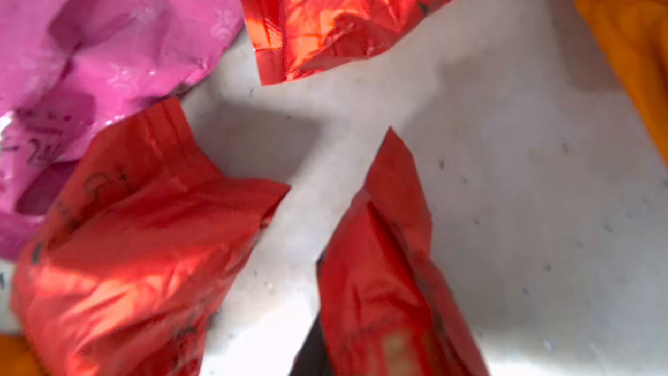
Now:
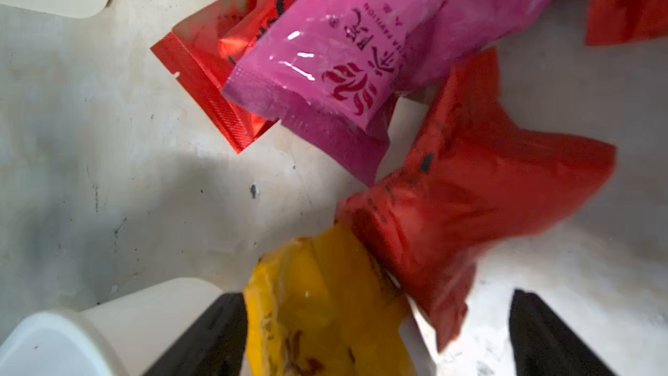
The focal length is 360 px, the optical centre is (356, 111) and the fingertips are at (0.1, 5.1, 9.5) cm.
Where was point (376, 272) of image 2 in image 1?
[41, 375]
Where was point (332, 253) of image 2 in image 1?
out of view
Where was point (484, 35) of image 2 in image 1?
[154, 88]
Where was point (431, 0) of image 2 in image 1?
[41, 66]
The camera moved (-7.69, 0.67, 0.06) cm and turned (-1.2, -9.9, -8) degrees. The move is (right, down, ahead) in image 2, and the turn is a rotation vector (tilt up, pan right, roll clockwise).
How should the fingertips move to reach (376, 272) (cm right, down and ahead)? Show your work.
Same point in image 1: (41, 375)
Lens distortion: small
Corrected for the turn = (41, 375) rotated by (1.2, 9.9, 8) degrees = (113, 296)
Disparity in x = 113 − 376 = -263 px
Pixels from centre = 113 − 356 = -243 px
Depth = (focal length × move right − pixels from centre × move ahead) ÷ disparity = (360 × (-7.69) − (-243) × 0.06) ÷ (-263) = (-2768.4 − (-14.58)) ÷ (-263) = -2753.82 ÷ (-263) = 10.5 cm
Right of the camera ≈ 0.6 cm
Down from the camera ≈ 4.4 cm
From the fingertips = (right, down, depth) − fingertips = (0.6, 4.4, 10.5) − (0.1, 5.1, 9.5) = (0.5, -0.7, 1.0) cm
Between the fingers? maybe
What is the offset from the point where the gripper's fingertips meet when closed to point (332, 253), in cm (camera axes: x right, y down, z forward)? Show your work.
Same point in image 1: out of view, so can't triangulate
Depth ≈ 9.8 cm
Right of the camera ≈ -0.7 cm
Down from the camera ≈ 3.6 cm
From the fingertips = (right, down, depth) − fingertips = (-0.7, 3.6, 9.8) − (0.1, 5.1, 9.5) = (-0.8, -1.5, 0.3) cm
Between the fingers? maybe
